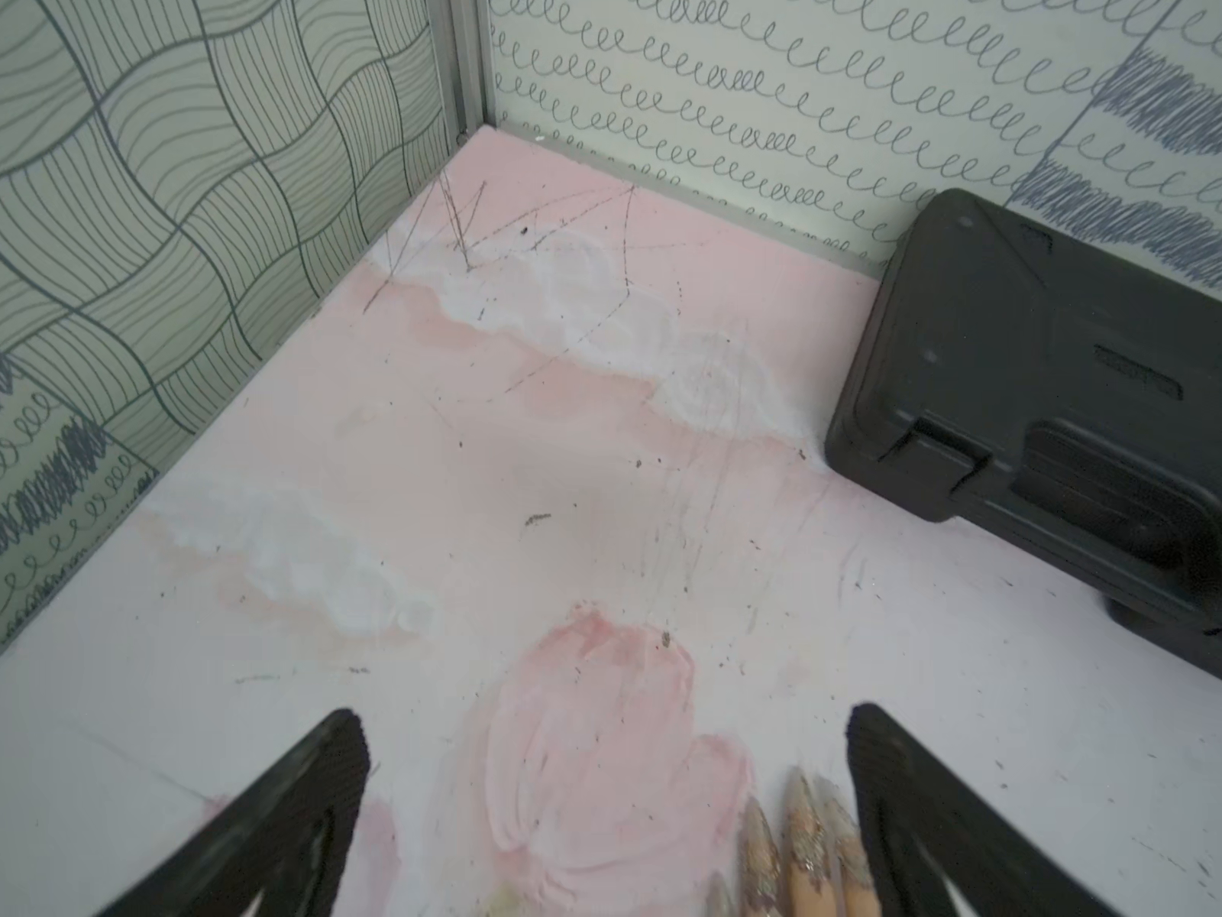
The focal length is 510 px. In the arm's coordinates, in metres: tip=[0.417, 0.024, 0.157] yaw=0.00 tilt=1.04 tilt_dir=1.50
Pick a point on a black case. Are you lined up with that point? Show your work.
Black case: pixel (1066, 403)
Going straight down, the gripper lands at: (570, 770)
Offset right in the image ≈ 0.229 m
Offset up in the image ≈ 0.139 m
Image right, in the arm's axes = (cos(yaw), sin(yaw)) = (cos(0.00), sin(0.00)) = (1.000, 0.000)
Image up, in the arm's axes = (-sin(yaw), cos(yaw)) = (0.000, 1.000)
Move = offset right · image right + offset up · image up = 0.229 · (1.000, 0.000) + 0.139 · (0.000, 1.000) = (0.229, 0.139) m
Target = tip + move = (0.417, 0.024) + (0.229, 0.139) = (0.646, 0.163) m
Distance to move = √(0.229² + 0.139²) = 0.268 m
Lined up (within 0.02 m)? 0.268 ≥ 0.02, so no
